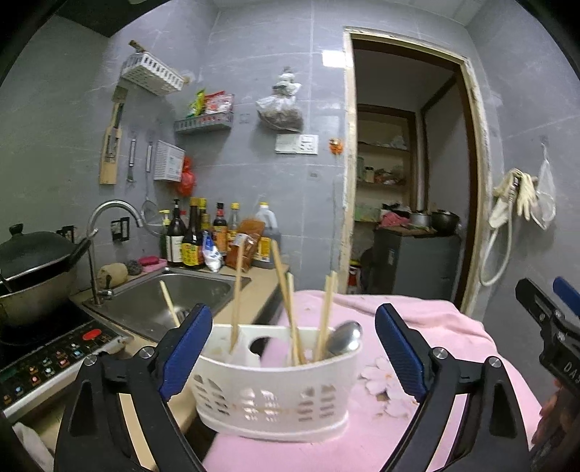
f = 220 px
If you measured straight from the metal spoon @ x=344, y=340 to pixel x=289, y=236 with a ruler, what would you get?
Approximately 742 mm.
